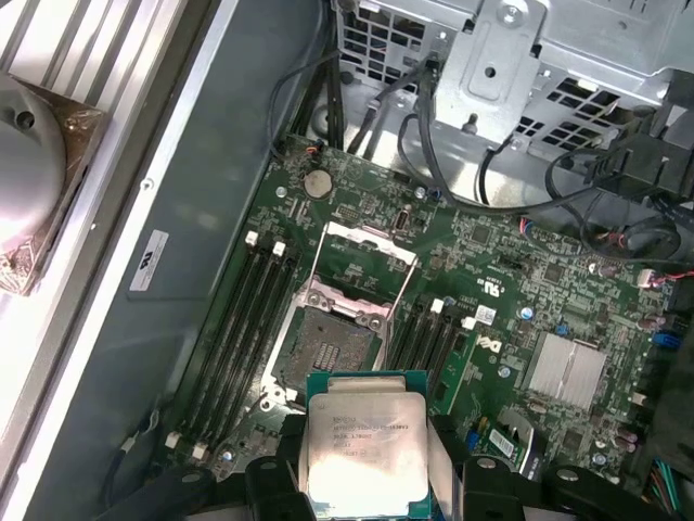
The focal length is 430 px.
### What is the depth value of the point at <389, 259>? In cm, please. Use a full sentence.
Looking through the camera, the point at <389, 259> is about 31.0 cm away.

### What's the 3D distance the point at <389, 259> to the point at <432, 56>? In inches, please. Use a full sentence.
Measured in 3D, the distance from the point at <389, 259> to the point at <432, 56> is 5.3 in.

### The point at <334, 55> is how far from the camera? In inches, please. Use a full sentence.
The range from the camera to the point at <334, 55> is 12.1 in.

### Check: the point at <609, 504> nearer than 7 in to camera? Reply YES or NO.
YES

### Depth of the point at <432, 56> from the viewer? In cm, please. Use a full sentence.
The camera is separated from the point at <432, 56> by 26.5 cm.

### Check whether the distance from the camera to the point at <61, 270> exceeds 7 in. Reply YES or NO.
YES

